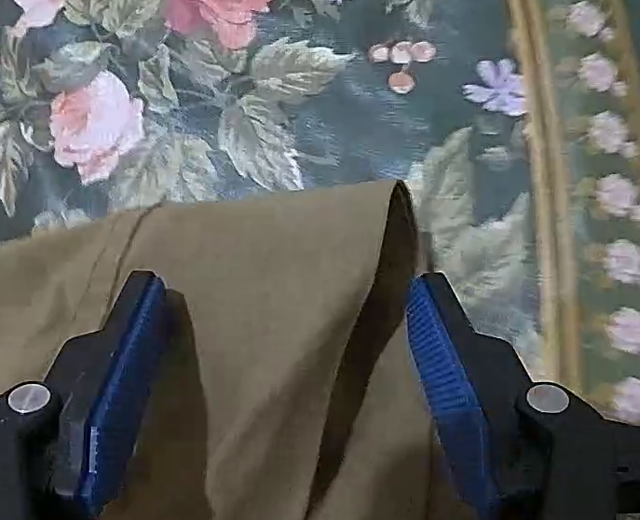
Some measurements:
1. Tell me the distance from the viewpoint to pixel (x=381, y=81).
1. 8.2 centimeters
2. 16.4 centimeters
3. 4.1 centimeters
2
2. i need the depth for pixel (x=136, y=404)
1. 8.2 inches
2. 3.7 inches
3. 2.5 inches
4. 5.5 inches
2
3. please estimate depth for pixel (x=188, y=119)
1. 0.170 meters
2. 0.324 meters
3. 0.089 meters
1
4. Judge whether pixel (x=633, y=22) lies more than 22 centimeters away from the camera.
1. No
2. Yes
1
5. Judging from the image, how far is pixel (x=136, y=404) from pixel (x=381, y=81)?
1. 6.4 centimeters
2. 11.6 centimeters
2
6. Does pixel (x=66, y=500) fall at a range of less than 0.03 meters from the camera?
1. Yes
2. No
2
